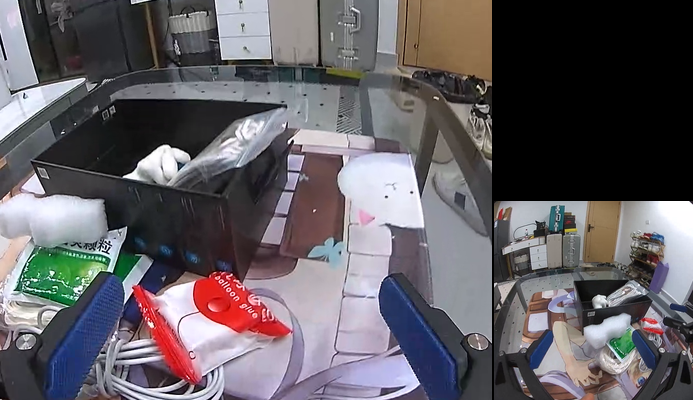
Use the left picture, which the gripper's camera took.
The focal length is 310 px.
[INFO] distance from the green sachet @ (x=65, y=270) to the black open box @ (x=187, y=209): 9.5 cm
[INFO] distance from the white plush toy @ (x=161, y=163) to the red-and-white balloon glue pack @ (x=217, y=320): 16.1 cm
[INFO] distance from pixel (x=447, y=159) to pixel (x=150, y=236): 32.1 cm
